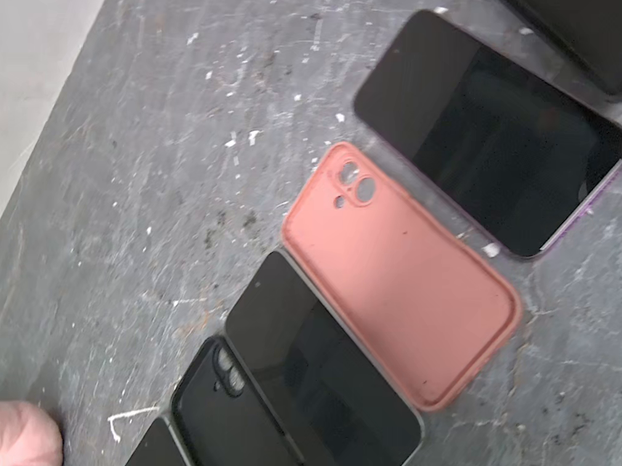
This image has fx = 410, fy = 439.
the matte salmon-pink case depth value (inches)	8.7
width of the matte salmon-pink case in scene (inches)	3.0
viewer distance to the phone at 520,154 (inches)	8.3
